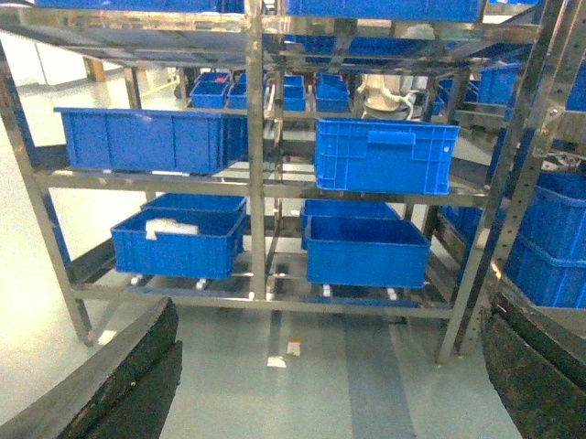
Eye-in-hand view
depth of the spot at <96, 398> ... 2.8 in
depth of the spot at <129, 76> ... 62.7 in
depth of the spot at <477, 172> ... 46.1 in
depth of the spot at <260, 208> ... 41.8 in
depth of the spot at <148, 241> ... 50.3 in
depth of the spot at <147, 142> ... 41.5 in
